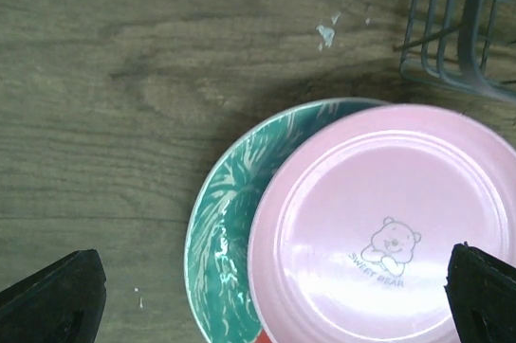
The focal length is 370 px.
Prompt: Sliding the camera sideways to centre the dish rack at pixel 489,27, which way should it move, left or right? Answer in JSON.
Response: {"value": "right"}

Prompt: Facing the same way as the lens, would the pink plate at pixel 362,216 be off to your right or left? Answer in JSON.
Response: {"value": "right"}

